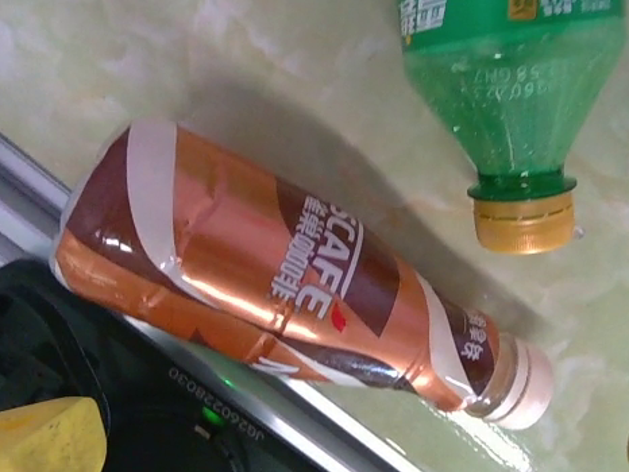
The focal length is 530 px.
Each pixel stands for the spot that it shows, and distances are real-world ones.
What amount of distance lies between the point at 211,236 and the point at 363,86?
8.0 cm

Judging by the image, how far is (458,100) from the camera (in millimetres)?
143

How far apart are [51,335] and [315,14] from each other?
148 mm

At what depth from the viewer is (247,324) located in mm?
151

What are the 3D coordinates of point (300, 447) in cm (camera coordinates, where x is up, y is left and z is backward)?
(-8.9, 0.6, -22.6)

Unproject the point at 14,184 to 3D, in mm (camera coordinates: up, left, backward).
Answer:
(20, 113, -209)

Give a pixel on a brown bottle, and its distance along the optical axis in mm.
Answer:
[293, 277], 150 mm

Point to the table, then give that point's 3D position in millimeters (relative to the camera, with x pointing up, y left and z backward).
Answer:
(196, 41), at (68, 41, -188)

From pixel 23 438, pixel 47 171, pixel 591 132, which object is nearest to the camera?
pixel 23 438

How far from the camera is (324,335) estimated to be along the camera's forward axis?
0.502 ft

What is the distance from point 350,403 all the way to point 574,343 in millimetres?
94

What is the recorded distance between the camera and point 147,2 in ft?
0.610

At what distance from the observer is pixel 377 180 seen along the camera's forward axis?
0.194 metres

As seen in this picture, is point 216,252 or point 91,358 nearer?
point 216,252

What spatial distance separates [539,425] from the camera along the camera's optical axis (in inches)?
8.41

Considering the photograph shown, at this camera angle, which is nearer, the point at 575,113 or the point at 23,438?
the point at 23,438

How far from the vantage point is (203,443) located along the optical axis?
0.209 metres

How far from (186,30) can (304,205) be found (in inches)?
3.16

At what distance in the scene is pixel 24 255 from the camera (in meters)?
0.215
